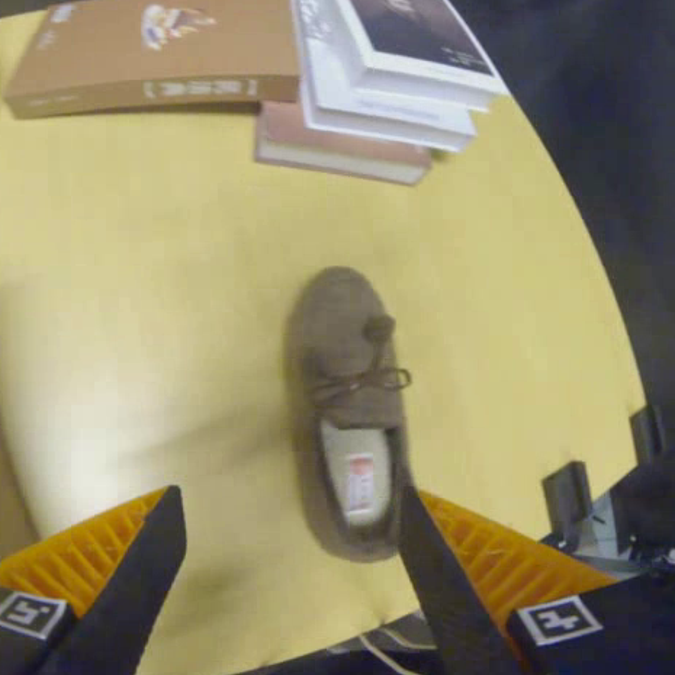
From the image, the width of the brown fuzzy shoe at (x=352, y=375) is estimated at 60 mm.
The distance from the camera to the brown book at (x=177, y=44) is 353 mm.
